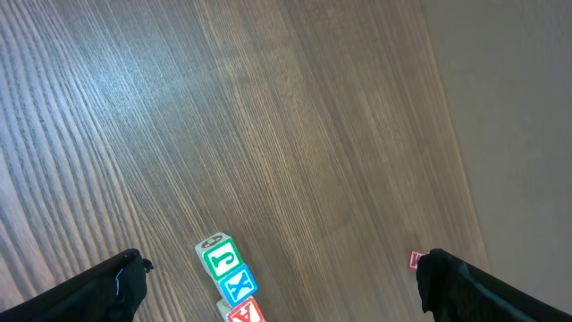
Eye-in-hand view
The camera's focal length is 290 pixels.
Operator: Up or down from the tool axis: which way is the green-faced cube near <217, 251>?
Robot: Down
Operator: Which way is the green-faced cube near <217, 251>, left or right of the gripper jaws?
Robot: Left
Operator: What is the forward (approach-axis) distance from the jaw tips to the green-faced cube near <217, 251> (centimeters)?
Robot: Around 12.5 cm
